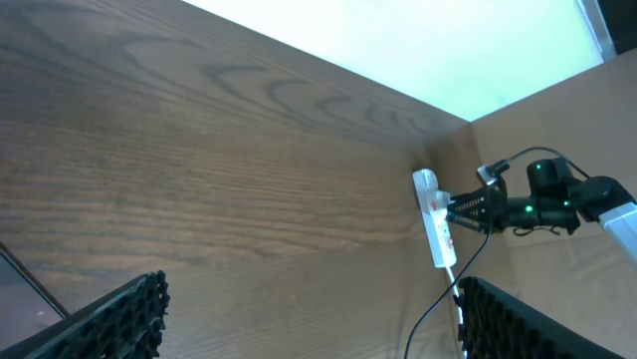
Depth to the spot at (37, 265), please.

261 mm

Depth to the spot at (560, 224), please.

561 mm

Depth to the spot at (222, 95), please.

437 mm

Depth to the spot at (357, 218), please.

549 mm

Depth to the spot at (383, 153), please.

668 mm

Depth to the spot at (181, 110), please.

389 mm

